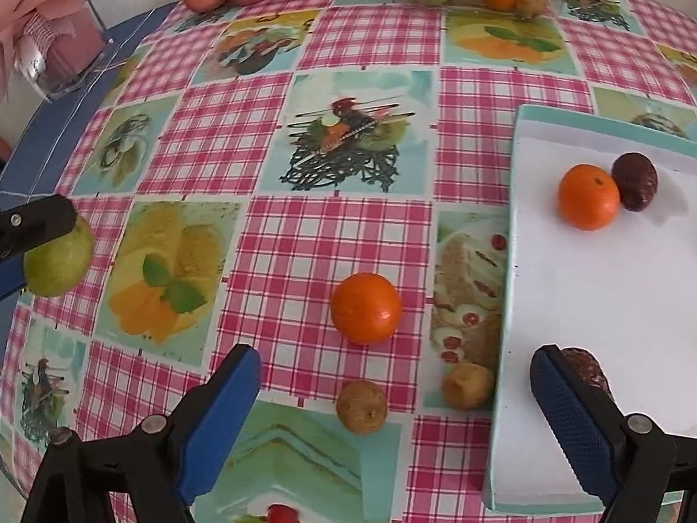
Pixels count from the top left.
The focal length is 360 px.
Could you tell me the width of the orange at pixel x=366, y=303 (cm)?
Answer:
It's about 3.4 centimetres across.
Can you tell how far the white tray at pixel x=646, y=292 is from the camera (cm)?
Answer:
17.7 centimetres or so.
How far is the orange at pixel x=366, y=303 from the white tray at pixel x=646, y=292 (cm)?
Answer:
16.3 centimetres
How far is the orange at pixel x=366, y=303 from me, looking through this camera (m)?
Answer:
0.167 metres.
